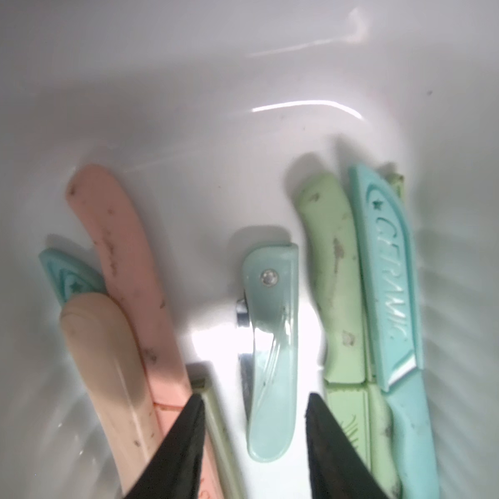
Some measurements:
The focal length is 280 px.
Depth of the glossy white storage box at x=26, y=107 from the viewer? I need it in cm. Somewhere near 8.9 centimetres.
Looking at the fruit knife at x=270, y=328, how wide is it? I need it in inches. About 0.8 inches across.
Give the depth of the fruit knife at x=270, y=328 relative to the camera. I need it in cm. The depth is 11.5 centimetres.
